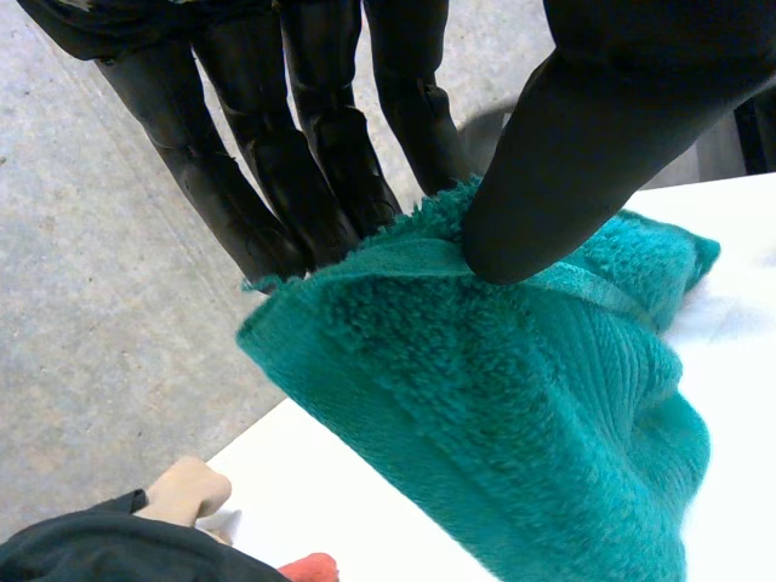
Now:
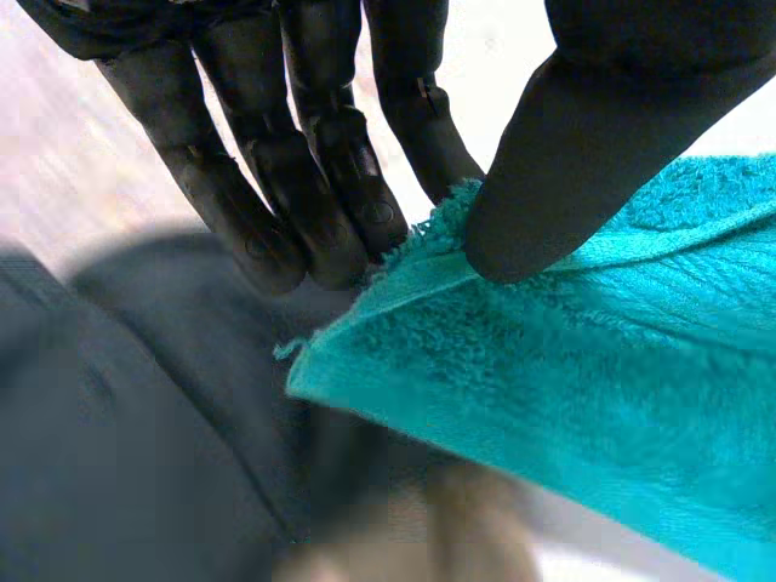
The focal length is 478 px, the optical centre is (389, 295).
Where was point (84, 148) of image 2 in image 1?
[26, 409]
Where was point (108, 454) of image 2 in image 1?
out of view
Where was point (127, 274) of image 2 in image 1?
[42, 566]
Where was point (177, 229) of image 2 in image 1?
[85, 522]
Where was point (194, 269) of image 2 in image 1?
[91, 558]
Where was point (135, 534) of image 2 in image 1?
out of view
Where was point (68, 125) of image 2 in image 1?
[15, 393]
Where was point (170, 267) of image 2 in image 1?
[74, 557]
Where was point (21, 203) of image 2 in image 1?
out of view
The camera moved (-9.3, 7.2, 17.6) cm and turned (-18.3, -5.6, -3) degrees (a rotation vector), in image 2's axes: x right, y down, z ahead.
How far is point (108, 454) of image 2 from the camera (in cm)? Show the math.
In image 1: out of view, so can't triangulate
Depth: about 17.1 cm
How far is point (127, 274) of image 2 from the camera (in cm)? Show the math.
In image 1: (42, 566)
Lens distortion: small
Corrected for the turn = (42, 566) rotated by (18.3, 5.6, 3) degrees = (132, 367)
Parallax in y = 367 - 274 = 93 px
Pixels from centre = 367 - 295 = 72 px
Depth = (focal length * move down - pixels from centre * move ahead) / parallax = (478 * 7.2 - 72 * 17.6) / 93 = (3441.6 - 1267.2) / 93 = 2174.4 / 93 = 23.4 cm
